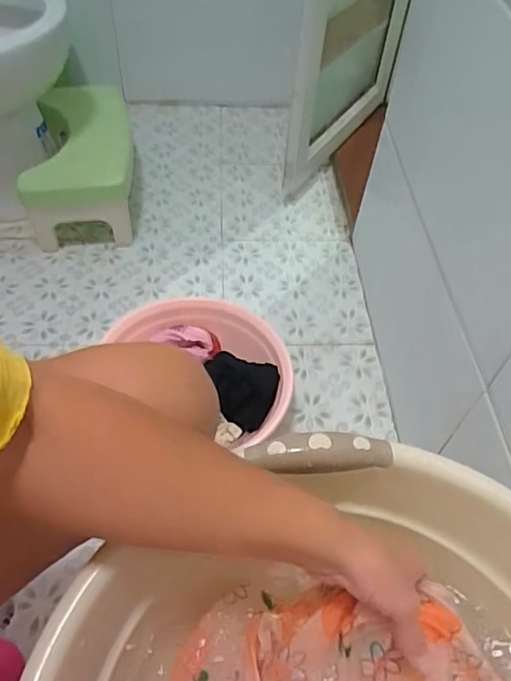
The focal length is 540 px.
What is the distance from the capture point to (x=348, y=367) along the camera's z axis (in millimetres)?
1017

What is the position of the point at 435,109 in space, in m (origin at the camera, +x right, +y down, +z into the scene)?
(0.357, -0.458, 1.064)

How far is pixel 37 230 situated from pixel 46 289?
0.497 ft

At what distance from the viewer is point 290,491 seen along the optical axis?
34.3 cm

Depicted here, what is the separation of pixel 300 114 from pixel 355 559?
1.057m

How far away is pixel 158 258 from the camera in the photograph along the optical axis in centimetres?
121.9

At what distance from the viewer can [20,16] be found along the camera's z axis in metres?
1.179

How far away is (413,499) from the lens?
437 mm

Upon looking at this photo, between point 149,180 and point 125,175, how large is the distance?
0.878 ft

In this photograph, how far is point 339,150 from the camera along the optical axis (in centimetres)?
147.1

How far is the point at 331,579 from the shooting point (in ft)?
1.198

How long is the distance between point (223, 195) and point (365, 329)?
531mm

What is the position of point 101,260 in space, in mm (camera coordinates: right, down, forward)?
(-344, -180, 1200)

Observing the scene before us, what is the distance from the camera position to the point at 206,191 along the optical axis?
1.368 metres

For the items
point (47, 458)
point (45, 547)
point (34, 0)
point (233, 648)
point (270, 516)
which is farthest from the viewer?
point (34, 0)

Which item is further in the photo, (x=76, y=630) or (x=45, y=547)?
(x=45, y=547)

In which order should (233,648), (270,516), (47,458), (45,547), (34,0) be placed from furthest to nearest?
(34,0), (233,648), (45,547), (270,516), (47,458)

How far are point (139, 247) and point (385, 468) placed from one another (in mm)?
936

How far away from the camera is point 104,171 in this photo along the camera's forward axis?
1.090 meters

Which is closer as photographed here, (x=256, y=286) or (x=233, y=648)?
(x=233, y=648)

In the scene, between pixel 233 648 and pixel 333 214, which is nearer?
pixel 233 648

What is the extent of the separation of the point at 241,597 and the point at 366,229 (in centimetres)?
95.5

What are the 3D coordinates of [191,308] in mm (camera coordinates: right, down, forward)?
(-118, -59, 983)
